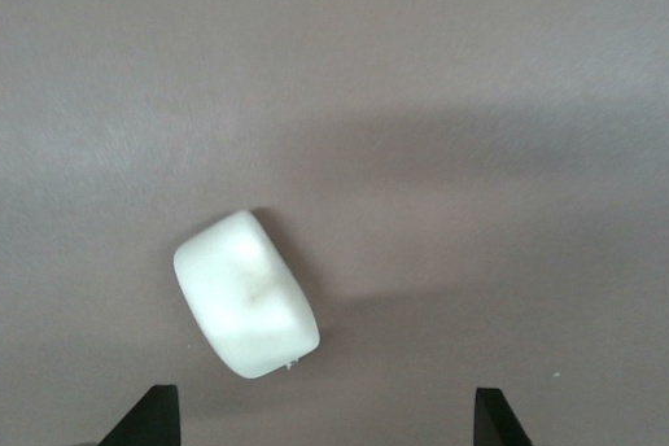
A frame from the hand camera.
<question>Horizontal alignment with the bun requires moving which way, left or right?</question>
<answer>Left.</answer>
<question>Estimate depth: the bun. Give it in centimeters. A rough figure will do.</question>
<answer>19 cm.</answer>
